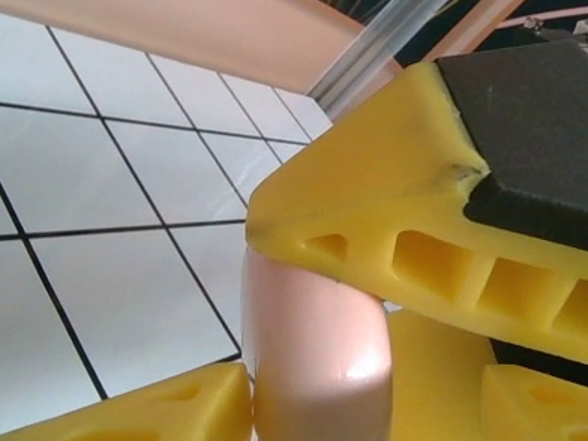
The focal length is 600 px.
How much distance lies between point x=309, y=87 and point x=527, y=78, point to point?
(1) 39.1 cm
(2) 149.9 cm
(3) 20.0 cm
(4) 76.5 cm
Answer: 4
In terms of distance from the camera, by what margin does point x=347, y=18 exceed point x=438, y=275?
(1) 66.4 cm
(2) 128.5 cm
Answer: 1
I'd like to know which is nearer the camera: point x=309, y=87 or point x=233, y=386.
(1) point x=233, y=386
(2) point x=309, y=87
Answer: 1
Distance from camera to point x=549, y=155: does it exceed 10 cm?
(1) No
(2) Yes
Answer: 1
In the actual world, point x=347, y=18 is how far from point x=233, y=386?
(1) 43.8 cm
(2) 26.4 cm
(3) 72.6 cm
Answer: 3
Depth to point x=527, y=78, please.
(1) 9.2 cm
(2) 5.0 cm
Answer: 1
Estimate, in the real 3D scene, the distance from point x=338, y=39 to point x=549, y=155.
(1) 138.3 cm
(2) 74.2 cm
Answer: 2
